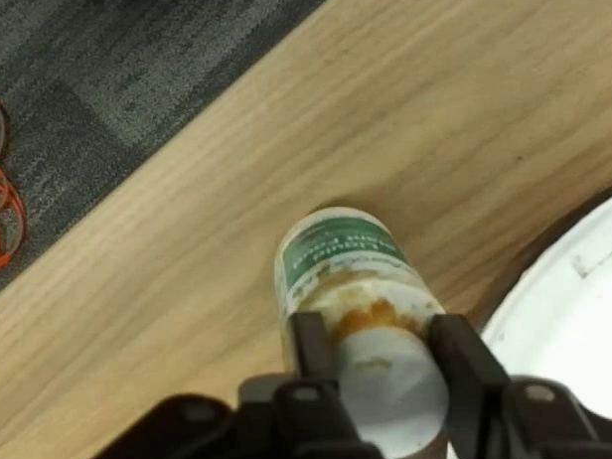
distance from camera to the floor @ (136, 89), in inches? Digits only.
50.6
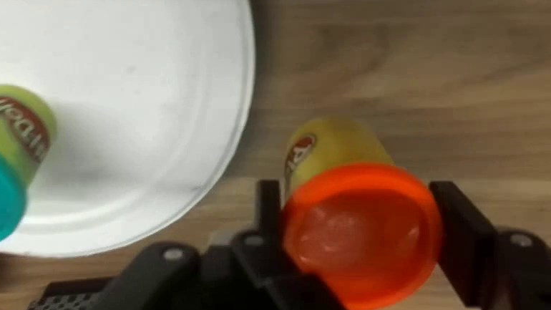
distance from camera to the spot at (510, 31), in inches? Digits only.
8.2
